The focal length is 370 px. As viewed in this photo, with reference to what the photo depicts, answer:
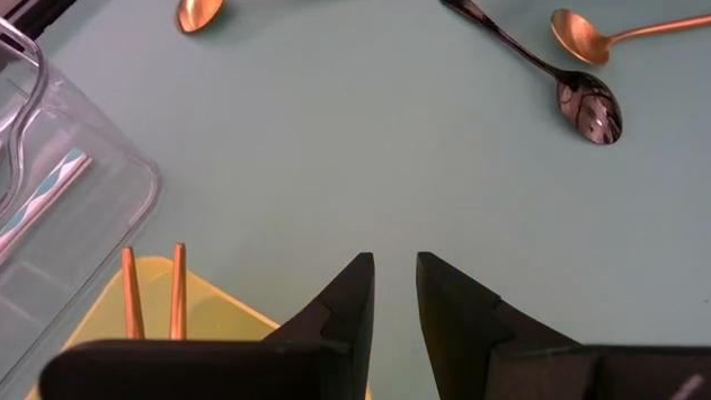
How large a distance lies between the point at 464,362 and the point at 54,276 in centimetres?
26.3

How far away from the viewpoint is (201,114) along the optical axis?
10.44 inches

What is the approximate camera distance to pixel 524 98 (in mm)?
252

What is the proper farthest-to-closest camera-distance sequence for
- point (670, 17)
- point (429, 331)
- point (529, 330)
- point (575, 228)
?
point (670, 17)
point (575, 228)
point (429, 331)
point (529, 330)

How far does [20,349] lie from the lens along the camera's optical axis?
0.21 meters

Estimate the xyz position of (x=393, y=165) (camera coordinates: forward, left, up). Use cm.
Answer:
(24.1, -2.5, 2.3)

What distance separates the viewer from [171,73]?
28.0 centimetres

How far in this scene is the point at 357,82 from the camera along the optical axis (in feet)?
0.87

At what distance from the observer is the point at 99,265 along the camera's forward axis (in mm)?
229

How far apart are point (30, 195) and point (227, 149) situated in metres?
0.14

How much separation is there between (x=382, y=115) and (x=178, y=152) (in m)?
0.14

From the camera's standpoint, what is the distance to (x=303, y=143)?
0.25m

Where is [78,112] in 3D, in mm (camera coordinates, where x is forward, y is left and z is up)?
(272, 207, 65)

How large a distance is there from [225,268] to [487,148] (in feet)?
0.61

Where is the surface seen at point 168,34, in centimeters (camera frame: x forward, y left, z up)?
(29.4, 15.1, 13.3)

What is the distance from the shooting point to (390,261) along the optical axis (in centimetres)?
21.9

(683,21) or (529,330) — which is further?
(683,21)

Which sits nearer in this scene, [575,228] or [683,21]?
[575,228]

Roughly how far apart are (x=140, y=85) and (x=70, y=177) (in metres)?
0.08

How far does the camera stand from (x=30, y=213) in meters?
0.24

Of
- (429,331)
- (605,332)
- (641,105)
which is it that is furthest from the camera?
(641,105)

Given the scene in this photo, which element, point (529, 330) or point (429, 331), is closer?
point (529, 330)

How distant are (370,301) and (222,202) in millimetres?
186
